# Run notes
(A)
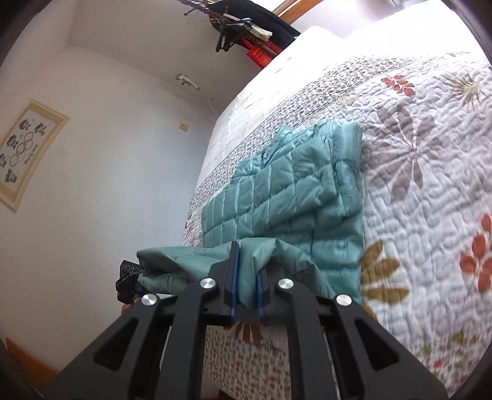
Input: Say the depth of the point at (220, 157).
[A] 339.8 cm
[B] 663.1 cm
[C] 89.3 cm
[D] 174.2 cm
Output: C
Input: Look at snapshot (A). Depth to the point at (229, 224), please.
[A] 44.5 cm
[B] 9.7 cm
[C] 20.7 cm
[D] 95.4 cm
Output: A
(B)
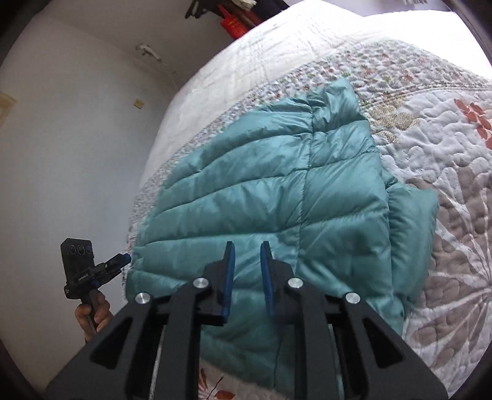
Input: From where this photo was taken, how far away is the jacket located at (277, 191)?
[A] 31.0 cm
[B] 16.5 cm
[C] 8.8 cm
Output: B
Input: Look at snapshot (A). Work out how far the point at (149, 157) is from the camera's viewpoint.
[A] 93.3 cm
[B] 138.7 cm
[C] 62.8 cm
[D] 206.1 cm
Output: B
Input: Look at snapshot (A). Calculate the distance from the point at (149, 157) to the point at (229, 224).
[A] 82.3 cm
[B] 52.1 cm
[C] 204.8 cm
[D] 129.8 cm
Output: D
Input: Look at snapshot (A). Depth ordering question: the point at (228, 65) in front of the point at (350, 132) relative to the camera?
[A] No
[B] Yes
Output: A
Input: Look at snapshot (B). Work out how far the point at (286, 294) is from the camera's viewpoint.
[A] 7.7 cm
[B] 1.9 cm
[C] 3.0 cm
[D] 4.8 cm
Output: A
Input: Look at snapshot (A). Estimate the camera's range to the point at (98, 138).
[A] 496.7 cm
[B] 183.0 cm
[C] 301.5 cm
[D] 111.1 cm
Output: D
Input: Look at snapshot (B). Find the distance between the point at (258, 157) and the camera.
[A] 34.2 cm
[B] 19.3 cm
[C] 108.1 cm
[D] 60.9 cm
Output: B
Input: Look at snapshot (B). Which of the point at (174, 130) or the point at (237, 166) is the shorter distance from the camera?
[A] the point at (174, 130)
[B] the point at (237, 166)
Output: B
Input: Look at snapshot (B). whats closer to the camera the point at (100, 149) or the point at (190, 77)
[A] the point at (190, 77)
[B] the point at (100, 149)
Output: B
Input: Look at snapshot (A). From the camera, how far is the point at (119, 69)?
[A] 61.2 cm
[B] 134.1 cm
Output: B
